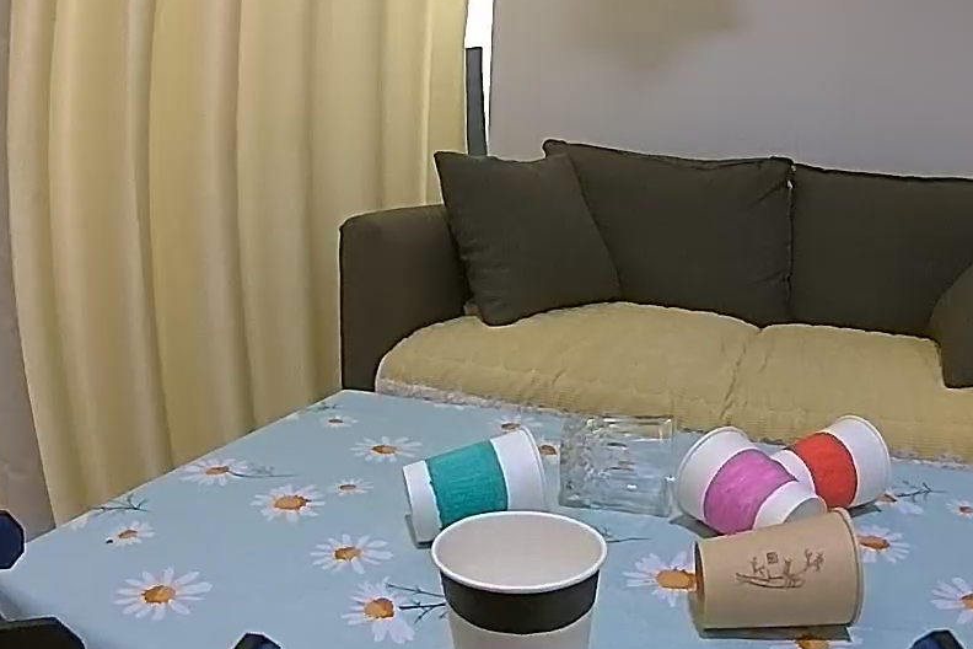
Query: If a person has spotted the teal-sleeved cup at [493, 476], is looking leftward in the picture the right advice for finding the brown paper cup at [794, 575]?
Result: No.
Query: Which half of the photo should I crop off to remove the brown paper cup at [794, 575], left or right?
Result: Right.
